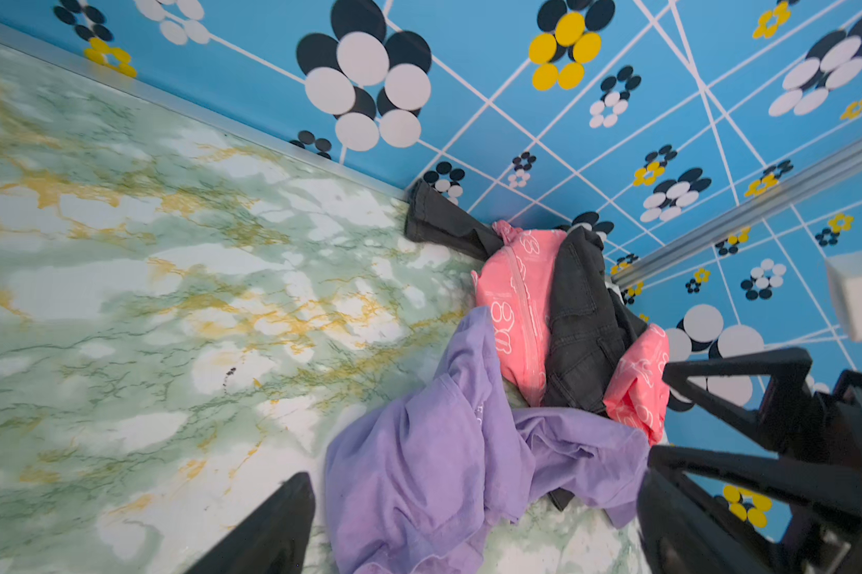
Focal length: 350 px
tool tip to the pink garment near (512, 280)	43.2 centimeters
tool tip to the dark grey-black garment near (440, 222)	44.6 centimeters
tool tip to the lavender cloth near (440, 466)	25.0 centimeters
